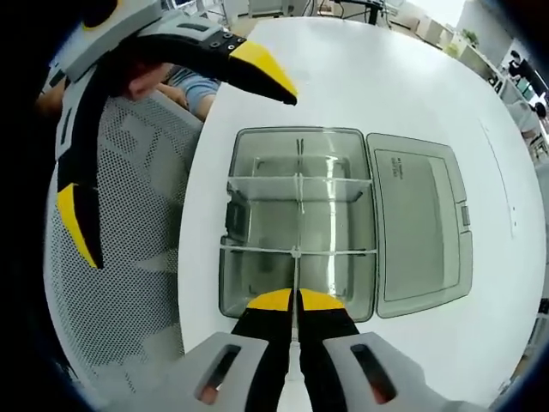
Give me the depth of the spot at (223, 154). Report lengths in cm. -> ~20.3 cm
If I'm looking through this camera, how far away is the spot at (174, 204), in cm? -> ~20.1 cm
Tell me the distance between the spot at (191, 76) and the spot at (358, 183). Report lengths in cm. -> ~89.0 cm
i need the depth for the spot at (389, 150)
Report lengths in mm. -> ~151 mm
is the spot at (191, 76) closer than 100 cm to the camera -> Yes
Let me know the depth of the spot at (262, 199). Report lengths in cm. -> ~18.1 cm
